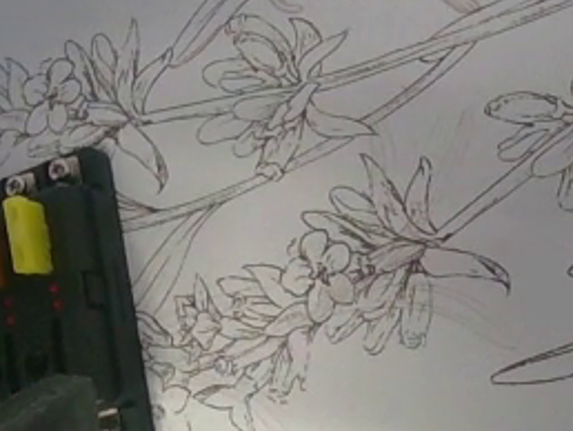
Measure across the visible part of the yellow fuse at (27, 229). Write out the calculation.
True size: about 1.9 cm
Edge pixels: (22, 197), (35, 273)
Size in the image = sqrt((35 - 22)^2 + (273 - 197)^2) = 77 px
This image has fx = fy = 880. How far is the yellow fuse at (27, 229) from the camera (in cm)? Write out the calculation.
Depth = focal length * true size / size in the image = 880 * 1.9 / 77 = 21.7 cm
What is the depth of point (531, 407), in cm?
19.4
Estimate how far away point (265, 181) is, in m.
0.224
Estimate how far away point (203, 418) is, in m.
0.223
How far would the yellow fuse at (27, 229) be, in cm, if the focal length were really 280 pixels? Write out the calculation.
Depth = focal length * true size / size in the image = 280 * 1.9 / 77 = 6.9 cm
